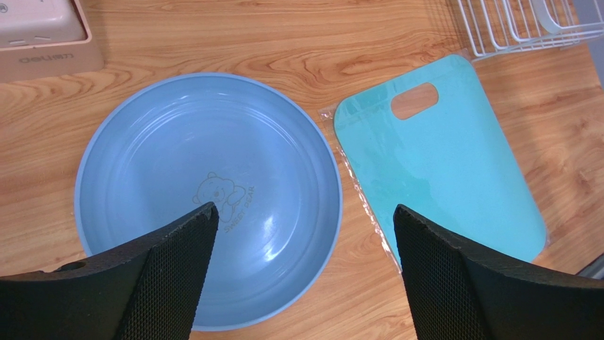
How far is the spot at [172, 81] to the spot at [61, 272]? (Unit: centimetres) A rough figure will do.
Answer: Roughly 20 cm in a straight line.
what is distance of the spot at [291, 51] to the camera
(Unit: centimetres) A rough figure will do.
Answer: It's roughly 32 cm from the lens.
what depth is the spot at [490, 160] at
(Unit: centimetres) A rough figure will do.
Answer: It's 41 cm away.
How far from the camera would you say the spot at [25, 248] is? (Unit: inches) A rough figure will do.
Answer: Looks like 8 in.
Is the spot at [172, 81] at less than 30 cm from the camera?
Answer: Yes.
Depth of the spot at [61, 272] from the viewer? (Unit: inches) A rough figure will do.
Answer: It's roughly 3 in from the lens.
